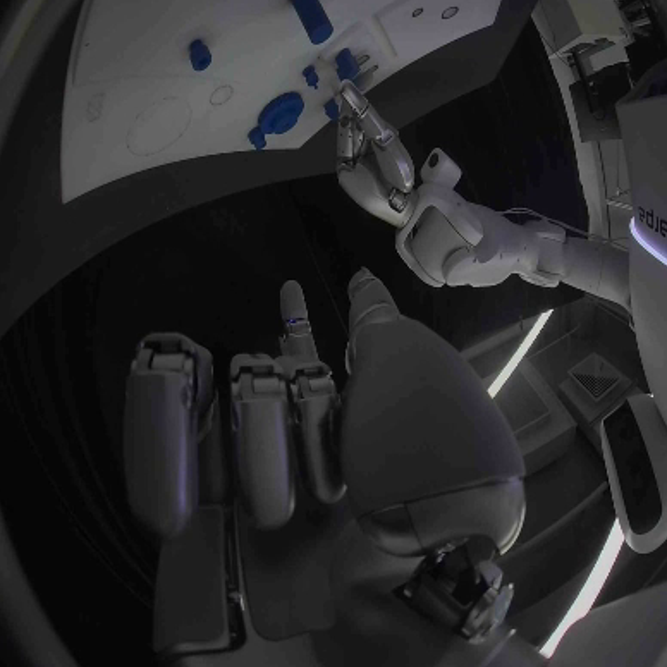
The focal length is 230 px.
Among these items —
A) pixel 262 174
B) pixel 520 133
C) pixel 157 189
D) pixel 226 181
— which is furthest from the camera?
pixel 520 133

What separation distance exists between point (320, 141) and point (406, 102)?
222 mm

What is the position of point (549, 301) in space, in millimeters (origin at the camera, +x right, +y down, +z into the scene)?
(1338, -159, 1041)

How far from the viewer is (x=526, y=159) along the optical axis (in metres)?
0.826

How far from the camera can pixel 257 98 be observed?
0.640ft

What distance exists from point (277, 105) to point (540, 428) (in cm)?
243.5

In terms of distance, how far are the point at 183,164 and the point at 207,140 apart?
41mm

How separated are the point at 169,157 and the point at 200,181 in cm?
10.4

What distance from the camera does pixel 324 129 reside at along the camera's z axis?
37.5 cm

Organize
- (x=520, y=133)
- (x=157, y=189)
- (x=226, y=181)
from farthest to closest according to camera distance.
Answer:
(x=520, y=133)
(x=226, y=181)
(x=157, y=189)

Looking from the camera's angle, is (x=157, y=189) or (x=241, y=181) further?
(x=241, y=181)

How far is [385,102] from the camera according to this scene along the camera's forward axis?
0.375 meters

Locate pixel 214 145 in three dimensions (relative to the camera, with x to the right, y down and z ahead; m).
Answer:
(-0.148, -0.181, 0.225)

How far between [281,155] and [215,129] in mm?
205

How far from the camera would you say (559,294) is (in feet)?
3.303

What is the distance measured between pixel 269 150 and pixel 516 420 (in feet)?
7.655

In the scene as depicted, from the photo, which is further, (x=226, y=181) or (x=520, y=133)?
(x=520, y=133)

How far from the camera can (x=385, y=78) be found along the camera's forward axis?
0.896 ft

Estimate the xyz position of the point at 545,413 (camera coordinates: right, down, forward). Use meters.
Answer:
(1.922, 0.598, 1.501)

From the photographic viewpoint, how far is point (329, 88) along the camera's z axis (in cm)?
24.7

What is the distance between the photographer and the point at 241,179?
0.373 metres

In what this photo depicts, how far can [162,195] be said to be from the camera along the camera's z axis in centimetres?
24.0
